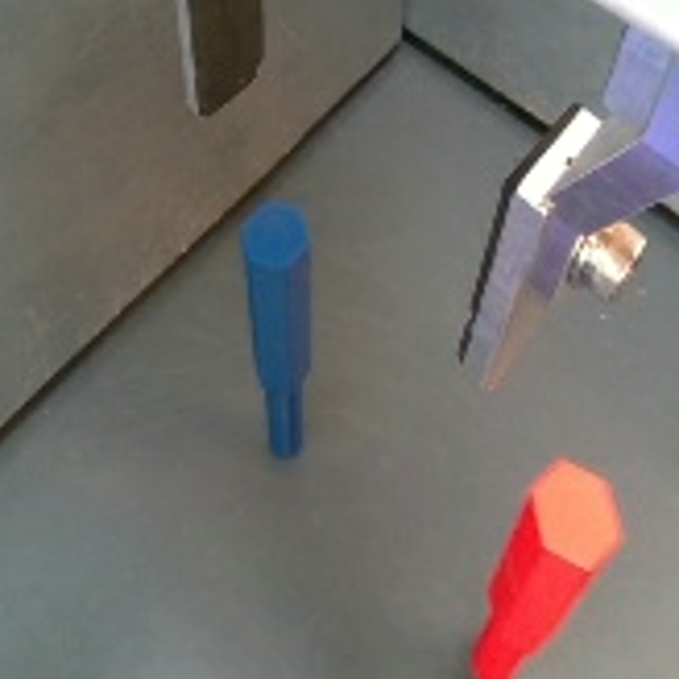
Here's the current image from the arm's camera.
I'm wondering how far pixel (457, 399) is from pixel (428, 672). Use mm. Around 93 mm.
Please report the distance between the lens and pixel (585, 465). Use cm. The depth is 28.6 cm.
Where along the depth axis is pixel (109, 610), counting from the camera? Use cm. Maybe 25.1 cm.
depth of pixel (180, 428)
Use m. Maybe 0.288 m.
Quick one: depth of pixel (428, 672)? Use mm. Roughly 246 mm from the viewpoint.
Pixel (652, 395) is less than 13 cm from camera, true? No
